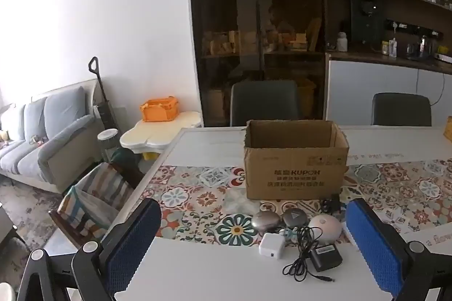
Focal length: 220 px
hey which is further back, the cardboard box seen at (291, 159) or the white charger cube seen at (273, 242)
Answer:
The cardboard box
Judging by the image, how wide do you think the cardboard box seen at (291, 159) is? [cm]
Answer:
22.5 cm
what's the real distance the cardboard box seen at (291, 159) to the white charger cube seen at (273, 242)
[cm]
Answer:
17.8 cm
